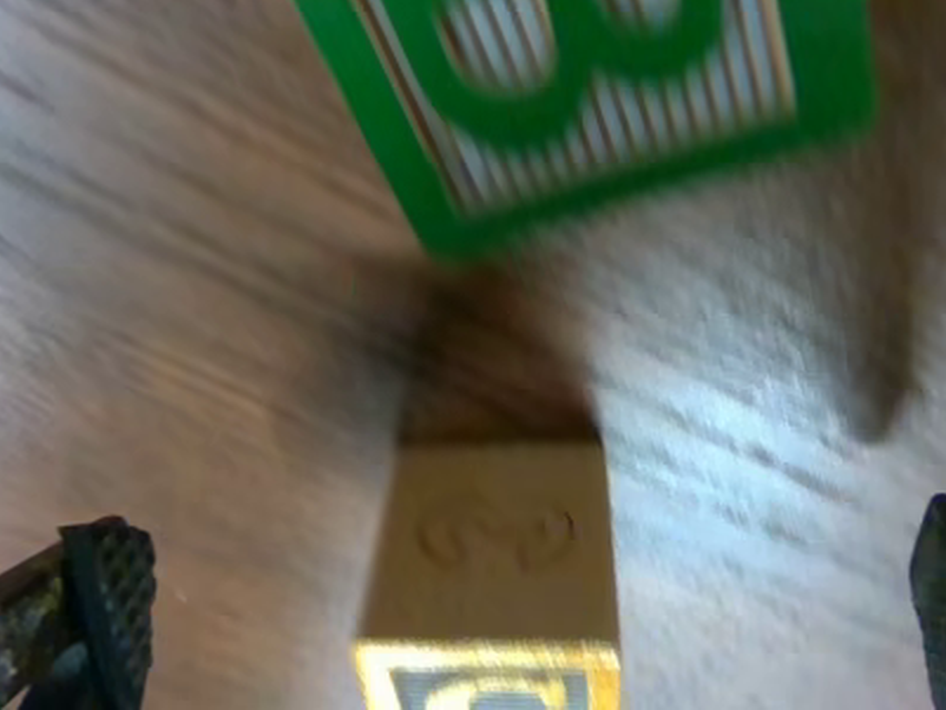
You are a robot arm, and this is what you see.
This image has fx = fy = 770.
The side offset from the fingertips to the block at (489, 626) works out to 0.001 meters to the left.
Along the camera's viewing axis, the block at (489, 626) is 0.082 meters out.
